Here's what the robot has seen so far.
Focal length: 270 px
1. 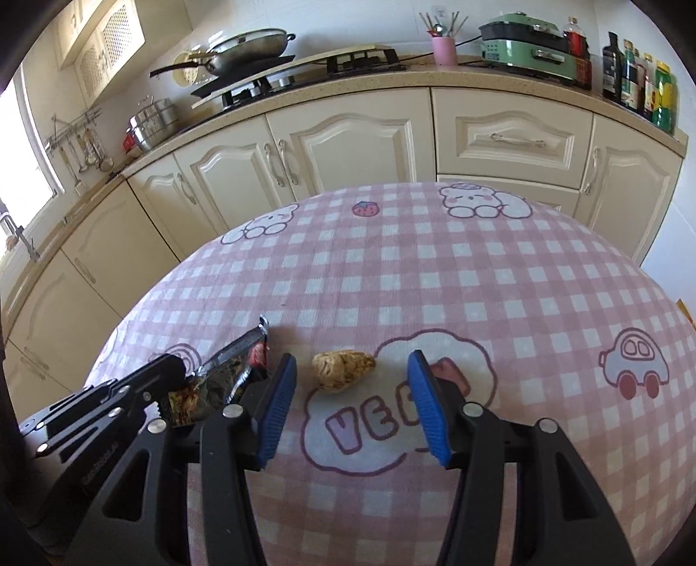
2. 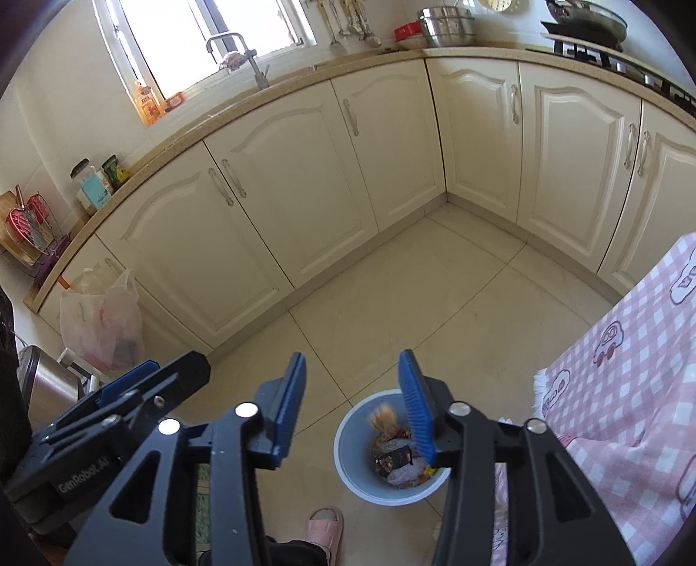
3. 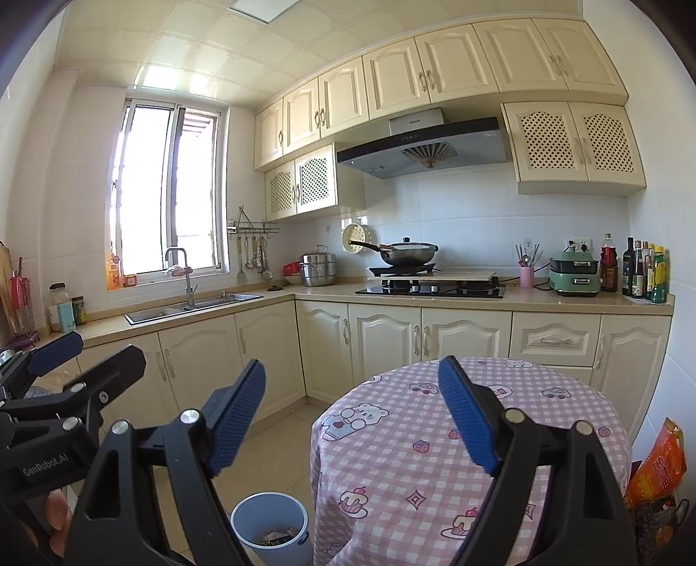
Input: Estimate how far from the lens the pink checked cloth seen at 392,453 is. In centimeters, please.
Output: 35.0 centimeters
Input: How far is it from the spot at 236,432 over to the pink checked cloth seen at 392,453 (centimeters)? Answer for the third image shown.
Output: 34.3 centimeters
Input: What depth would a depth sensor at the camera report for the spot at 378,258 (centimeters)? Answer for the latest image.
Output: 190.4 centimeters
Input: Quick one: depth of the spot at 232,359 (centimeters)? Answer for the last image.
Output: 127.6 centimeters
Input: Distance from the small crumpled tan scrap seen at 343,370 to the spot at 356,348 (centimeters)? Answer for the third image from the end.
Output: 2.4 centimeters
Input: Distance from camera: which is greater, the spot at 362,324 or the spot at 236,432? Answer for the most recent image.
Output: the spot at 362,324
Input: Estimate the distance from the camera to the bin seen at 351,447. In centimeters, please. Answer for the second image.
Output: 53.2 centimeters
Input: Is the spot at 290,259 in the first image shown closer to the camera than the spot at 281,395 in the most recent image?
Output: yes
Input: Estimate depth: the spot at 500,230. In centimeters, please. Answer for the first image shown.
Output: 17.0 centimeters
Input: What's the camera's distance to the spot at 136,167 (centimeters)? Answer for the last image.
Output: 128.4 centimeters
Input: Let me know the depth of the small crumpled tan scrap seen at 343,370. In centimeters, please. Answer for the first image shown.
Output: 11.6 centimeters
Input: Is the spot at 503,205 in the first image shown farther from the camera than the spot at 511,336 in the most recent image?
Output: no
